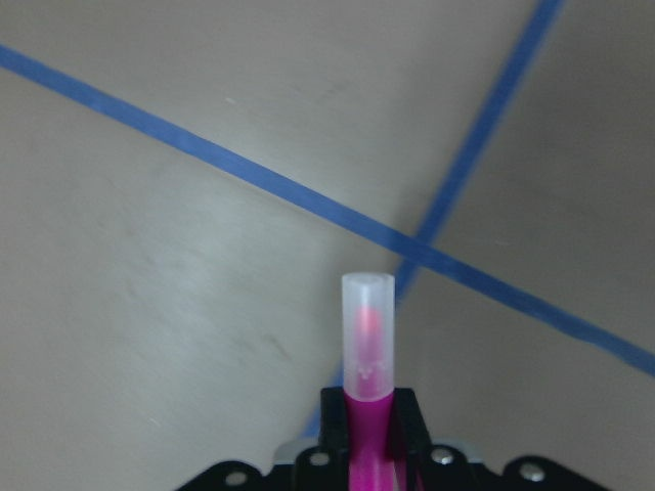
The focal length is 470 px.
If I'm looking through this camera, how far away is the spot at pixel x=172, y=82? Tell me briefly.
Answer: Around 0.235 m.
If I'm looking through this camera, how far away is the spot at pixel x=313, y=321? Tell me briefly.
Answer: Around 0.251 m.
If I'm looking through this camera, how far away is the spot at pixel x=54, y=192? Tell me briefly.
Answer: Around 0.249 m.
